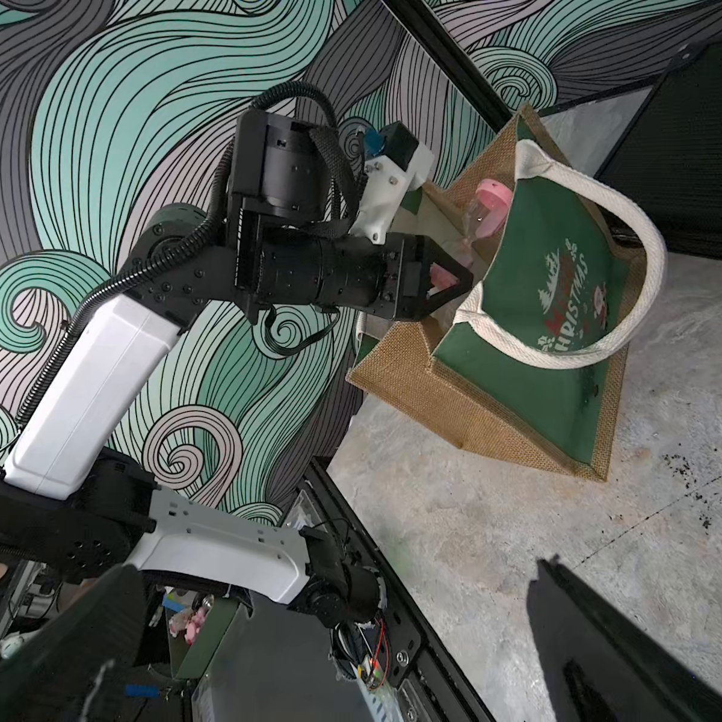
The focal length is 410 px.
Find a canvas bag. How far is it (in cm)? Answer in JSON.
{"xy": [517, 412], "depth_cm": 35.0}
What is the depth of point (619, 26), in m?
0.537
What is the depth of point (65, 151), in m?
0.548
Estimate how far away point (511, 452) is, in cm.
46.6
